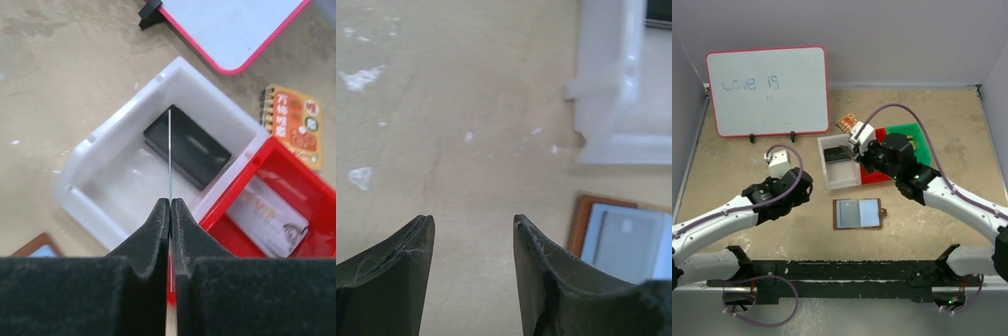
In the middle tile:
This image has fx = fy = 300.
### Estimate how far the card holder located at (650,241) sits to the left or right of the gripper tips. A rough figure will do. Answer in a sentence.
To be in line with the card holder located at (650,241), the fingertips should slide 6 inches right.

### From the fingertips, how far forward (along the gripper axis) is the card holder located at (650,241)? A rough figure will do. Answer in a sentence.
The approach depth from the fingertips to the card holder located at (650,241) is about 2 inches.

